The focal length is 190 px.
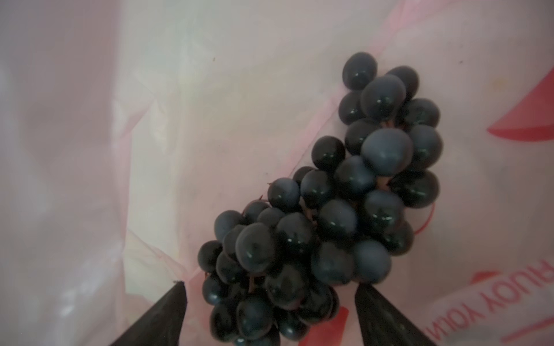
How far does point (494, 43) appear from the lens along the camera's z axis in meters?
0.10

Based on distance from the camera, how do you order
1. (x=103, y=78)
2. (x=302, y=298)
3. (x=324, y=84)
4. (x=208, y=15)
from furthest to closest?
(x=103, y=78) → (x=208, y=15) → (x=324, y=84) → (x=302, y=298)

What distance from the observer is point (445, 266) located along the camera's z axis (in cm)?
10.2

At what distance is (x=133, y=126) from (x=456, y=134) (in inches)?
10.78

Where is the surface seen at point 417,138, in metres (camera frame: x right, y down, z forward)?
(0.062, -0.018, 0.083)

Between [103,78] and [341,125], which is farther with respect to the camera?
[103,78]

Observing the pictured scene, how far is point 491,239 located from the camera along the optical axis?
95 mm

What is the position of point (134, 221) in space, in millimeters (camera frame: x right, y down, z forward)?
(-146, 38, 207)

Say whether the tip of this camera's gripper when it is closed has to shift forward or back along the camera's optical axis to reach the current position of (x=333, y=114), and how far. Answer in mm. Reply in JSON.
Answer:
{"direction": "forward", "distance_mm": 33}

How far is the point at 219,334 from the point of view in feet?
0.31

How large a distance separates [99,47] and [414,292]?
39.0cm

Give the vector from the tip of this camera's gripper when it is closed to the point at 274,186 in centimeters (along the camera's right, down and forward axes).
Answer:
(0.3, -4.8, 1.2)

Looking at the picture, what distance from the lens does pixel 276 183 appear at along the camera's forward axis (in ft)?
0.35

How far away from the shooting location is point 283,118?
141 mm

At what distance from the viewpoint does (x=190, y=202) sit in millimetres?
176

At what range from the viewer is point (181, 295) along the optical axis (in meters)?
0.09

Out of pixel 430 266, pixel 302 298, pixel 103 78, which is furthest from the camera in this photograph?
pixel 103 78

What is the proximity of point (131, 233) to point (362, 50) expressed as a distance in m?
0.26

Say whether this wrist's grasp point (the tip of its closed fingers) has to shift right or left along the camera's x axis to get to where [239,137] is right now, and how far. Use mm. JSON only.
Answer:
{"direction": "left", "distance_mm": 25}

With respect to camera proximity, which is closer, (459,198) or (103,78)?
(459,198)

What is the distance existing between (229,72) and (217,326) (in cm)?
16.6

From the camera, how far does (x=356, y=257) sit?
8.3cm

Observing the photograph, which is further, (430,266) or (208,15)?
(208,15)

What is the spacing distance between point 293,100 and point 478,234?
12.6 cm

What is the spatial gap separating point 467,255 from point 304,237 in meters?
0.09

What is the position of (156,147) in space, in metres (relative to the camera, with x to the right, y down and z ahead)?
(-0.116, -0.034, 0.196)

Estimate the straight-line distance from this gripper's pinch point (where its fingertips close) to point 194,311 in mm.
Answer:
103
